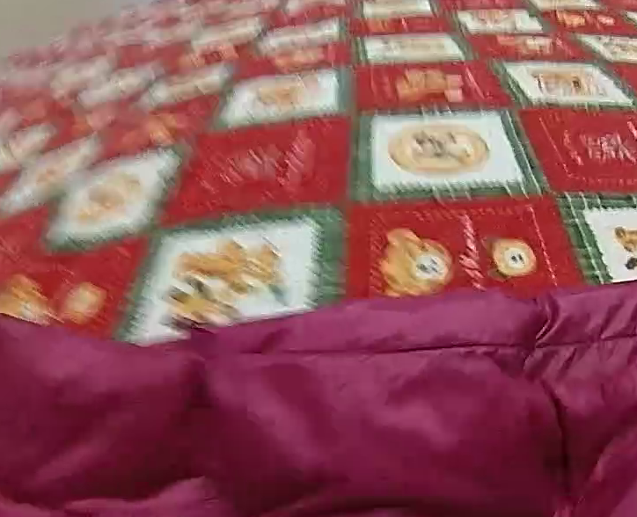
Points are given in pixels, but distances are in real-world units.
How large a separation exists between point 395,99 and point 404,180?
0.098 meters

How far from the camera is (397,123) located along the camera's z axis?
303 millimetres

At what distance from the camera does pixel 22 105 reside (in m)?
0.602

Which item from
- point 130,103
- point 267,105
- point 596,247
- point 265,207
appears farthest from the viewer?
point 130,103

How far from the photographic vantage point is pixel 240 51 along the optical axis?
1.645 feet

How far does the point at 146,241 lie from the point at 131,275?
0.024 meters

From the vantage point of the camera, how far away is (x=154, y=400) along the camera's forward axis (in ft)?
0.379

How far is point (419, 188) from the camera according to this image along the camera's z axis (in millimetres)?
251

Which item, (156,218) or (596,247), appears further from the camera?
(156,218)

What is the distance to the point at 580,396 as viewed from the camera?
10.8 centimetres

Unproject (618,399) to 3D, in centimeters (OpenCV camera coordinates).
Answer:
(6.8, 2.9, 10.6)

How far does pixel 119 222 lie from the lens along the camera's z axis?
0.920 feet

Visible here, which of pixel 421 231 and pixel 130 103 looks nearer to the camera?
pixel 421 231

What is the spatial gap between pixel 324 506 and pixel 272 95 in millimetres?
319

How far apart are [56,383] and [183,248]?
0.134m

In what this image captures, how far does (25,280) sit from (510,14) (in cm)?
49.5

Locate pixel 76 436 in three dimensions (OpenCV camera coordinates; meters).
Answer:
(-0.058, 0.039, 0.114)

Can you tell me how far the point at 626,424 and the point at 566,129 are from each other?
22.2cm

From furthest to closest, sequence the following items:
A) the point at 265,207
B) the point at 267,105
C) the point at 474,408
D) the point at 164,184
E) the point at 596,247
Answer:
the point at 267,105 → the point at 164,184 → the point at 265,207 → the point at 596,247 → the point at 474,408

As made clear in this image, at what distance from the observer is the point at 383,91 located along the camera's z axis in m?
0.343

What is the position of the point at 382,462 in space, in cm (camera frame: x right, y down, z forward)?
(1.3, 4.1, 10.2)

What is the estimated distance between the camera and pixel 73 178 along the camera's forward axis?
0.356 metres
